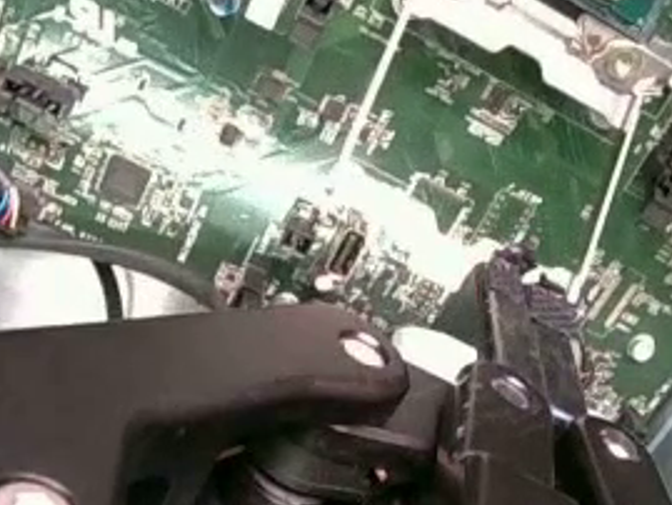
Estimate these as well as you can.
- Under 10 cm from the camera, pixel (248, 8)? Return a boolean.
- false
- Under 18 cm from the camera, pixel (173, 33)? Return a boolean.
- false
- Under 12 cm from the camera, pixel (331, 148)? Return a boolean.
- false
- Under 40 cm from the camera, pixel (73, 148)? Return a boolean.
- true
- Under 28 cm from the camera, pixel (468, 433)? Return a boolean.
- true
